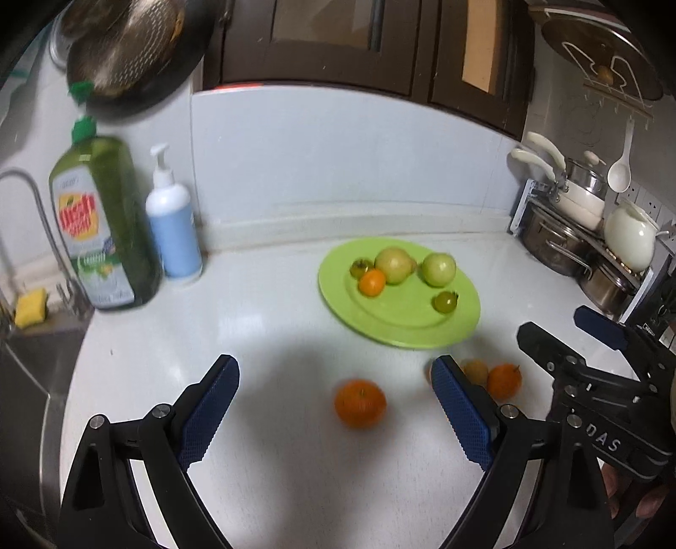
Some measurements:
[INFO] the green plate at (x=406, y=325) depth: 29.1 cm
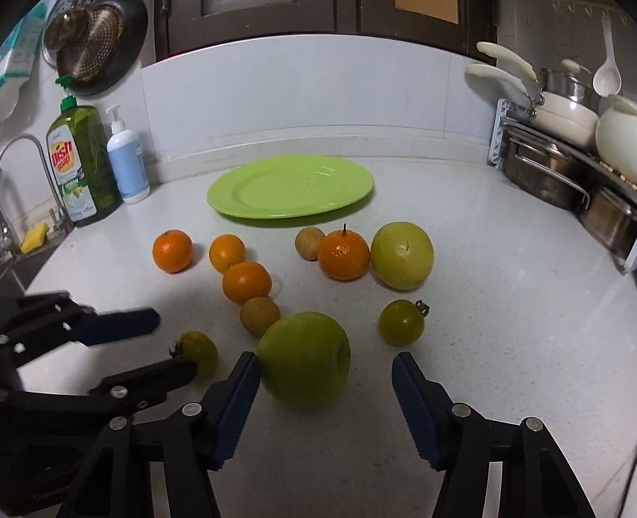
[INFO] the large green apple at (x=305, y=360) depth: 10.8 cm
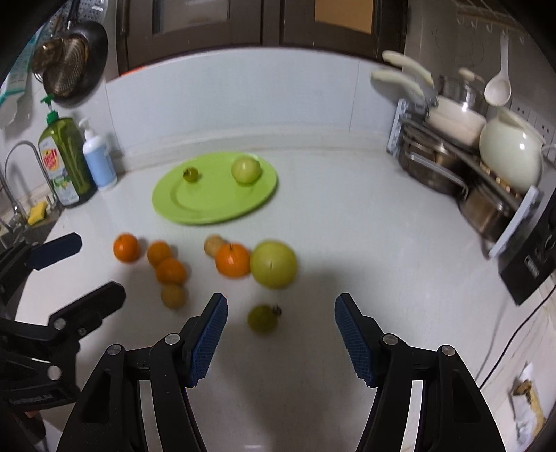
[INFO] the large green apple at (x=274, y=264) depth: 20.3 cm
